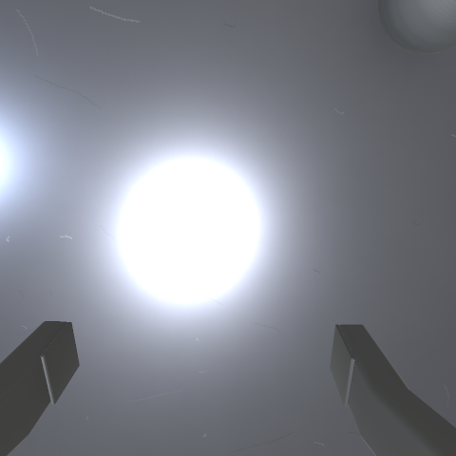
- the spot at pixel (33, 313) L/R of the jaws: left
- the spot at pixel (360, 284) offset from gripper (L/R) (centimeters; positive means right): +8
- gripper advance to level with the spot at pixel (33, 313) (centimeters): 6
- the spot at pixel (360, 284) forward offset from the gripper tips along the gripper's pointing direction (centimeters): 6
